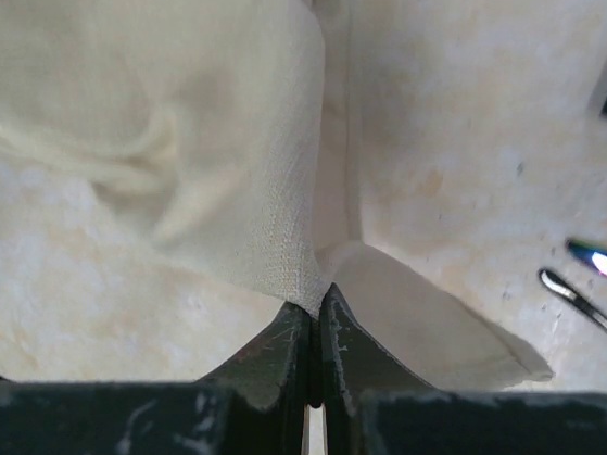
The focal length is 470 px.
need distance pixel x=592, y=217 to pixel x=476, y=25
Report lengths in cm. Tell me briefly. Roughly 14 cm in a straight line.
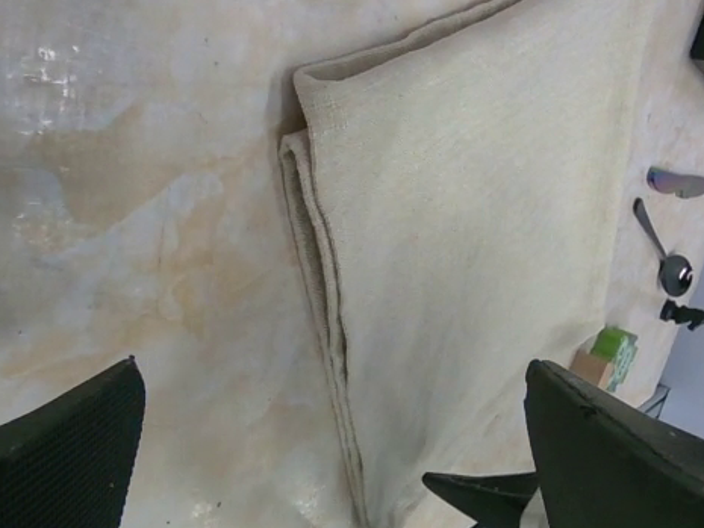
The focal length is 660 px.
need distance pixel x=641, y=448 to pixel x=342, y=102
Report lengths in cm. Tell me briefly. Roughly 15 cm in a straight line.
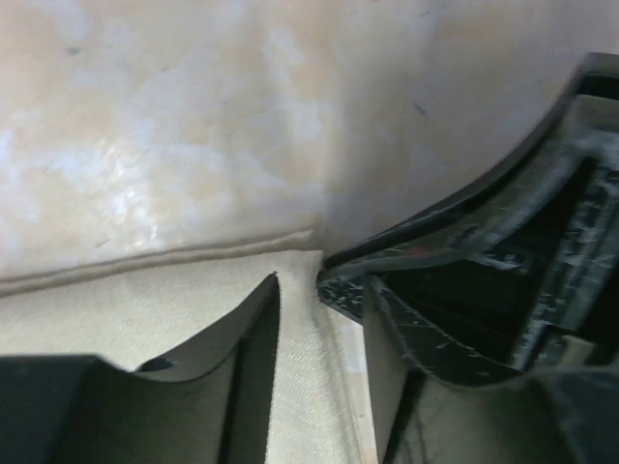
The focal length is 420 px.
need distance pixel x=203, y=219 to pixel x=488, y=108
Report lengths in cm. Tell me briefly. Roughly 12 cm in a straight line.
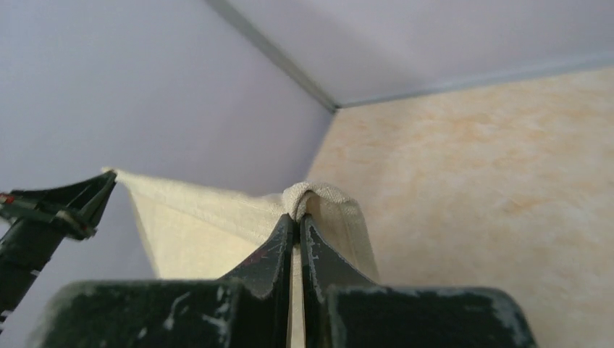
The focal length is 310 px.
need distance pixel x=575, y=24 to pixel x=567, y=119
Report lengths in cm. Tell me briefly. Roughly 14 cm in a straight line.
